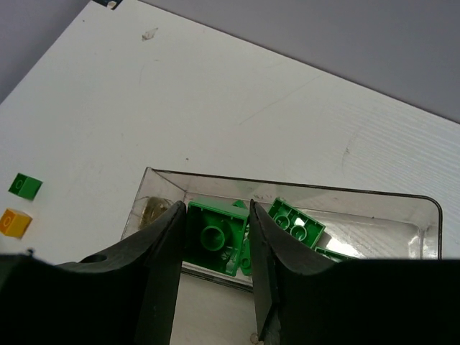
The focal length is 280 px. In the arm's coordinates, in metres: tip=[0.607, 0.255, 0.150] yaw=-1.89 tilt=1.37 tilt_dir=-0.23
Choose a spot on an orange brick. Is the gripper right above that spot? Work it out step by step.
Orange brick: pixel (15, 222)
Going straight down, the gripper lands at: (218, 208)
Gap right in the picture ≈ -0.362 m
Gap up in the picture ≈ 0.063 m, after correcting for the viewing angle (in raw pixels, the point is below the landing spot)
Picture right, in the arm's axes = (cos(yaw), sin(yaw)) = (cos(-1.89), sin(-1.89)) = (-0.314, -0.949)
Picture up, in the arm's axes = (-sin(yaw), cos(yaw)) = (0.949, -0.314)
Move = gap right × picture right + gap up × picture up = -0.362 × (-0.314, -0.949) + 0.063 × (0.949, -0.314) = (0.173, 0.324) m
Target = tip + move = (0.607, 0.255) + (0.173, 0.324) = (0.780, 0.579) m
Distance to move = √(0.173² + 0.324²) = 0.367 m
Lined up (within 0.02 m)? 0.367 ≥ 0.02, so no
